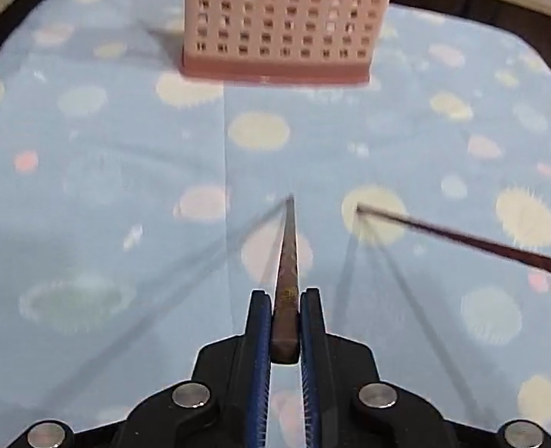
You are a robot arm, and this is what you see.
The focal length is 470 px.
At what distance from the camera does the spot at [483, 372] appear? Tell me briefly.
=> 0.270 m or so.
How far does the camera sit from the spot at [114, 380]? Answer in a sentence.
=> The camera is 0.242 m from the spot at [114, 380].
Is the spot at [491, 319] at less than 0.66 m from the camera?
=> yes
